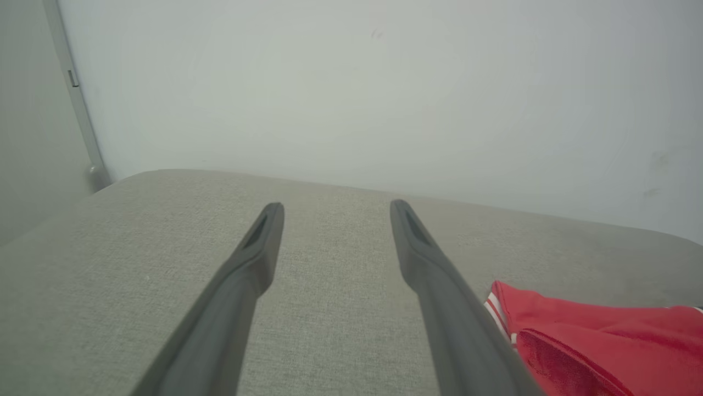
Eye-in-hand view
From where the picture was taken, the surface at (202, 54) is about 557 mm away.
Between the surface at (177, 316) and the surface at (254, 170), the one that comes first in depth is the surface at (177, 316).
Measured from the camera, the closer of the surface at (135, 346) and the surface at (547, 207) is the surface at (135, 346).
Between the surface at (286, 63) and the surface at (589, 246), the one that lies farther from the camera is the surface at (286, 63).
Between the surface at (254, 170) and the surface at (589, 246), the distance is 669 mm.
